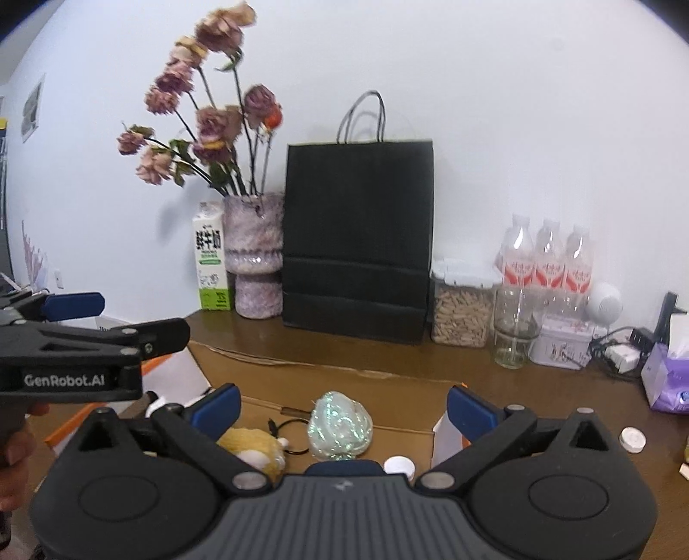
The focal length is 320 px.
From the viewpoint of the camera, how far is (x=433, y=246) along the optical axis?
1.892 ft

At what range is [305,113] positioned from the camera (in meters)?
0.555

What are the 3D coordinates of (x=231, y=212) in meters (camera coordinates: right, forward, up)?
(-0.209, 0.544, 0.182)

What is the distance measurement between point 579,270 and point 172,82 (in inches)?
29.50

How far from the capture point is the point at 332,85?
51.9cm

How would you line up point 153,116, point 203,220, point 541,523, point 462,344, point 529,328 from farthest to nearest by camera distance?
point 153,116 > point 203,220 > point 462,344 > point 529,328 > point 541,523

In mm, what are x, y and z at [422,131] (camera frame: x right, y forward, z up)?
(140, 508, 328)

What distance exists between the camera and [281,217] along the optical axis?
1.879 ft

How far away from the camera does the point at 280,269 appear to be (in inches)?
23.36

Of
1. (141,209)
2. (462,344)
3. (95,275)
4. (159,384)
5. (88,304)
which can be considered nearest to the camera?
(88,304)

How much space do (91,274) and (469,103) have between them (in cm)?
134.6

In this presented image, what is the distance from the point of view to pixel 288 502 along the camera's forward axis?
0.050m

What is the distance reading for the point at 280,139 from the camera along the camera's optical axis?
589mm

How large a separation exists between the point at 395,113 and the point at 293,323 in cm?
43.9

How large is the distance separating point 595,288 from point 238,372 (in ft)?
1.989

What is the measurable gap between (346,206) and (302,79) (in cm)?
32.5

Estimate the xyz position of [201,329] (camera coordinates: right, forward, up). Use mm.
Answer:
(-275, 571, -35)

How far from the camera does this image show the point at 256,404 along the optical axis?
364 mm

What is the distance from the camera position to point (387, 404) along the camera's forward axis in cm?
31.8

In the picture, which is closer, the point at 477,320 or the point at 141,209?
the point at 477,320

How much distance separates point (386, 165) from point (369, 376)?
31.9 centimetres

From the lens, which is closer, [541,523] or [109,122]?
[541,523]
